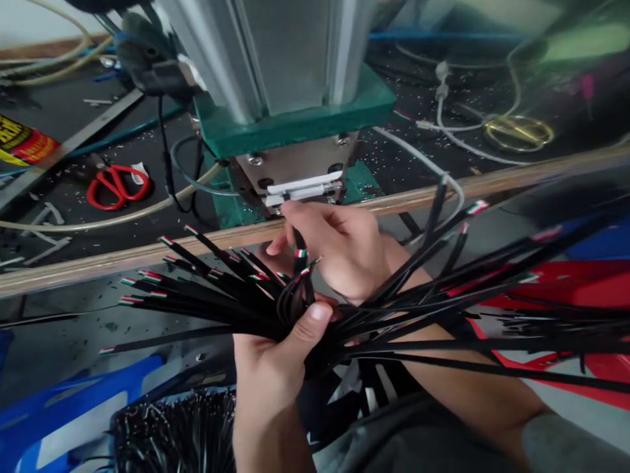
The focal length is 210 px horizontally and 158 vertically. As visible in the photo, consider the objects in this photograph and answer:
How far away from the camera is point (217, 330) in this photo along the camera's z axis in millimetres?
124

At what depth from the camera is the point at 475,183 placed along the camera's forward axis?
0.235m

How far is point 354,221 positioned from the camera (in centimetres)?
15.1

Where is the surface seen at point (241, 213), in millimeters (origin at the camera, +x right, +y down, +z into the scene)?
(-80, -33, 215)

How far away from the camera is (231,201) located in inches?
8.65

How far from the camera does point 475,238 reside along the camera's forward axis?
1.072 metres

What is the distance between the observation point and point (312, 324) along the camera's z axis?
0.479 feet

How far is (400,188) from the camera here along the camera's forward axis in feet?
0.835

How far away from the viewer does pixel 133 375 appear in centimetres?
67.9

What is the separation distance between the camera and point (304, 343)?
141 millimetres

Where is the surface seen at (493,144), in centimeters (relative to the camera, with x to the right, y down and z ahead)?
(22.8, -15.7, 28.3)

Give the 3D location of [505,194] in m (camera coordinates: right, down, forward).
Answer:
(0.368, -0.109, 0.430)
